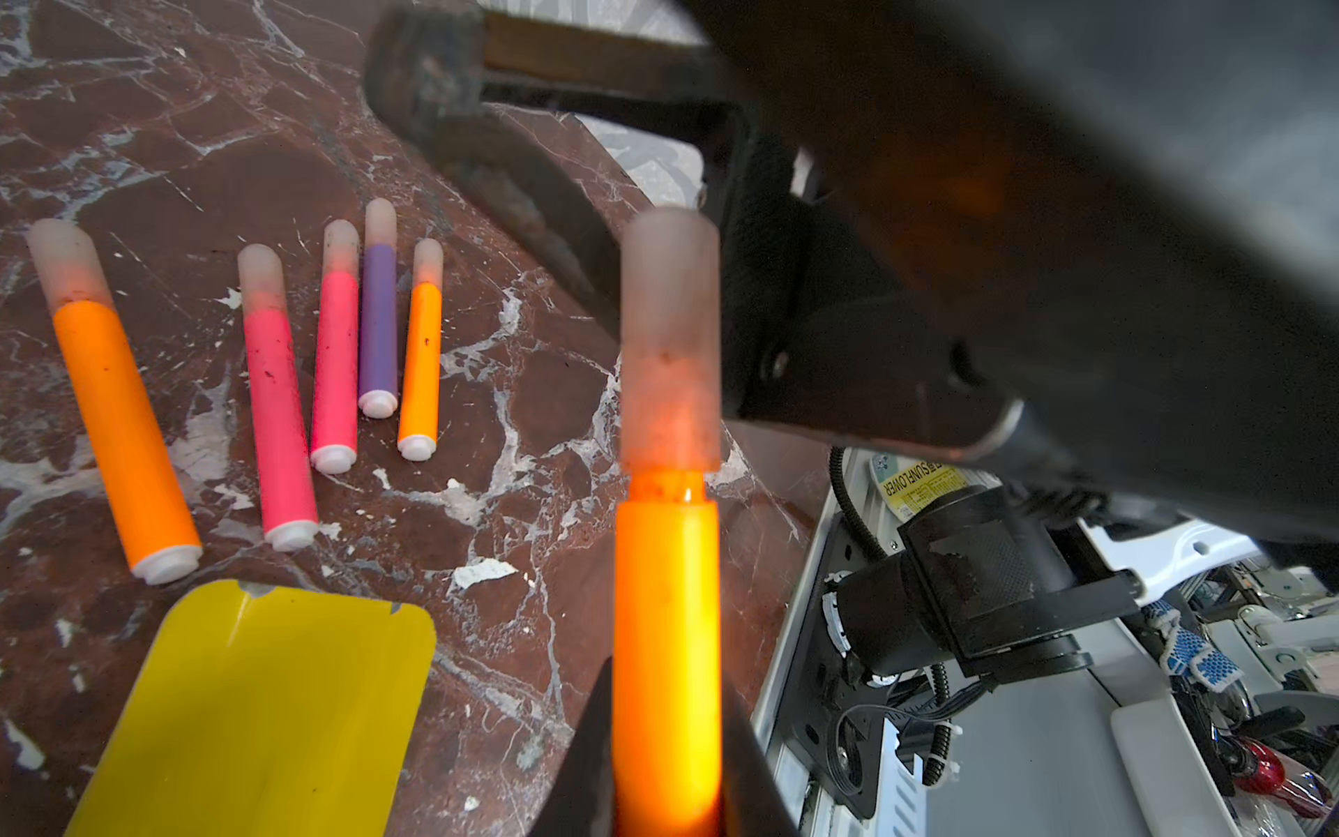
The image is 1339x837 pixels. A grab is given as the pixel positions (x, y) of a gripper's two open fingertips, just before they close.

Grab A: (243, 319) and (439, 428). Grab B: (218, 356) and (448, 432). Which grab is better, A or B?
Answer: B

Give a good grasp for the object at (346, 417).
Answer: [[219, 316], [446, 365]]

